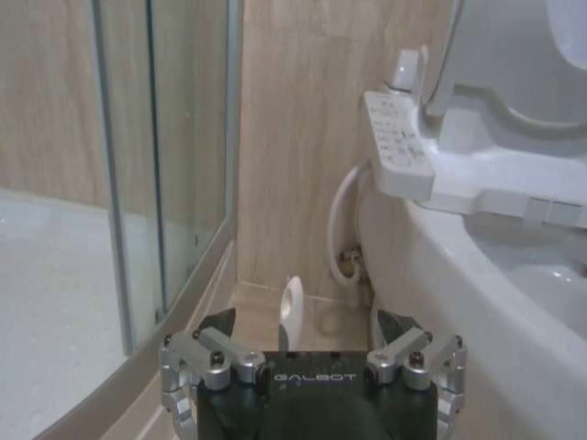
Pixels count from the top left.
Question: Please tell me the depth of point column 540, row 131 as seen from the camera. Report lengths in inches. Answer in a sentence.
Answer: Point column 540, row 131 appears at a camera distance of 18 in.

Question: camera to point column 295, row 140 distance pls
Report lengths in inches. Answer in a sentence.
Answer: From the lens, point column 295, row 140 is about 33 in away.

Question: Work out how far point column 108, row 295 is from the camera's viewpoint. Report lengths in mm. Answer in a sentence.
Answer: The camera sees point column 108, row 295 at a depth of 659 mm.

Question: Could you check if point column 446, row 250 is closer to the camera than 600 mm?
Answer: yes

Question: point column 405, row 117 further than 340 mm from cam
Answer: yes

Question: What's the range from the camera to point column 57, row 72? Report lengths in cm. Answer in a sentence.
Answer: Measured from the camera, point column 57, row 72 is 83 cm away.

